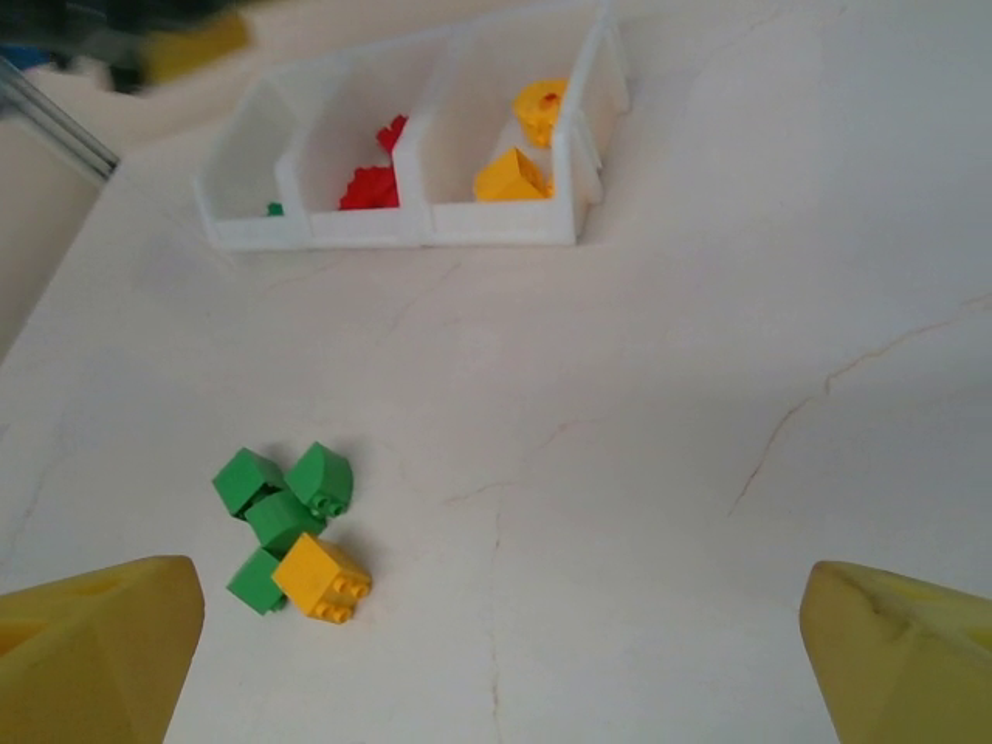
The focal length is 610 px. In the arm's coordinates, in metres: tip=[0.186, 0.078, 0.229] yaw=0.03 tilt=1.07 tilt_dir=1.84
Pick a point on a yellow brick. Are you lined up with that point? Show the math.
Yellow brick: pixel (318, 577)
Going straight down, the gripper lands at: (698, 691)
Gap right in the image ≈ -0.190 m
Gap up in the image ≈ 0.060 m
Image right, in the arm's axes = (cos(yaw), sin(yaw)) = (cos(0.03), sin(0.03)) = (1.000, 0.030)
Image up, in the arm's axes = (-sin(yaw), cos(yaw)) = (-0.030, 1.000)
Move = gap right × image right + gap up × image up = -0.190 × (1.000, 0.030) + 0.060 × (-0.030, 1.000) = (-0.192, 0.054) m
Goal = tip + move = (0.186, 0.078) + (-0.192, 0.054) = (-0.006, 0.132) m
Length of the move = √((-0.192)² + 0.054²) = 0.199 m
Lined up (within 0.02 m)? 0.199 ≥ 0.02, so no
